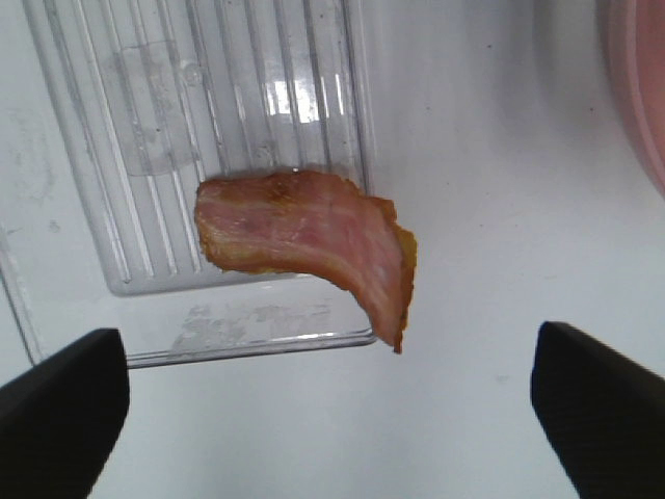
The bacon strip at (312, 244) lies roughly four inches from the fingertips.
